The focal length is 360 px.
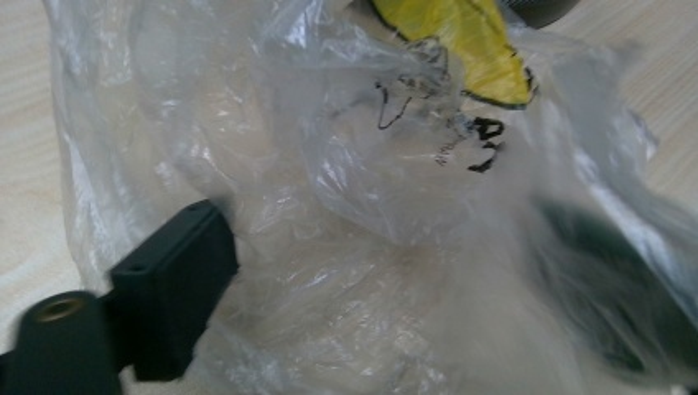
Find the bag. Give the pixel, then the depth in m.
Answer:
[354, 214], 0.093 m

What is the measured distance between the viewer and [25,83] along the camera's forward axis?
131 mm

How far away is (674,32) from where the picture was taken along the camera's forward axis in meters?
0.188

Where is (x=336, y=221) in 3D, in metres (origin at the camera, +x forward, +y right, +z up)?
(0.093, -0.003, -0.006)

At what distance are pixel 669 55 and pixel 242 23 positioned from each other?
0.206 metres

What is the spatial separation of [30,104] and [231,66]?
74mm

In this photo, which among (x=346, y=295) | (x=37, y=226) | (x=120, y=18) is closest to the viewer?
(x=346, y=295)

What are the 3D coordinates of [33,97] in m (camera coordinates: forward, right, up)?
(0.124, -0.110, 0.035)

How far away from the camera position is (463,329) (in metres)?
0.084

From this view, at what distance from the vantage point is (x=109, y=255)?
8.4 cm

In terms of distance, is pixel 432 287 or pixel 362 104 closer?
pixel 432 287

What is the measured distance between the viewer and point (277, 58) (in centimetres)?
12.5

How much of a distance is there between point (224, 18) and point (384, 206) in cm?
9.9

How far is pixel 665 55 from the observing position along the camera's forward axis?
178mm

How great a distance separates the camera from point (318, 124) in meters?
0.109

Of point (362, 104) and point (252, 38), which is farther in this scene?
point (252, 38)

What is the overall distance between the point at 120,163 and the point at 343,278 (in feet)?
0.218

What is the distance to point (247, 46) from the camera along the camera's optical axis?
0.129 meters
